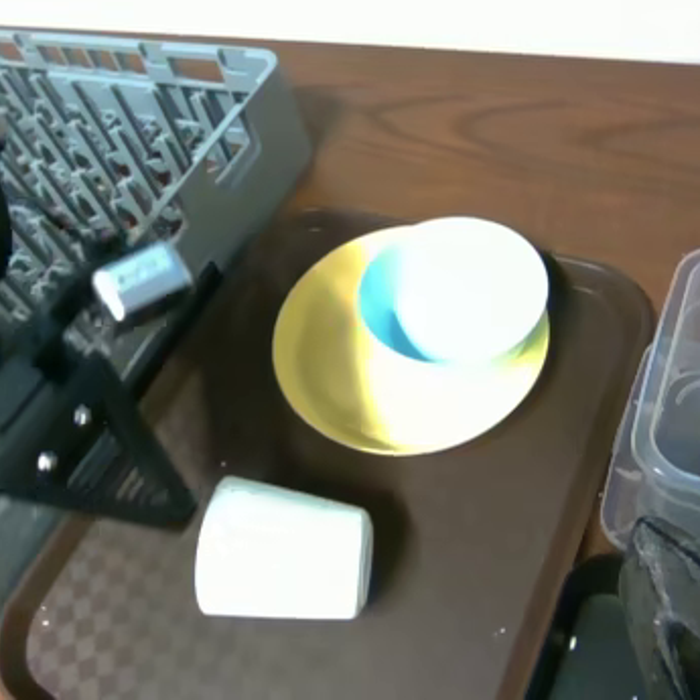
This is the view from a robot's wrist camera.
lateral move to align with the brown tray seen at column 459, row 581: 9.3 centimetres right
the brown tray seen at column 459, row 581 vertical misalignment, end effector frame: 20.6 centimetres down
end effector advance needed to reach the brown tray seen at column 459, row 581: 20.3 centimetres
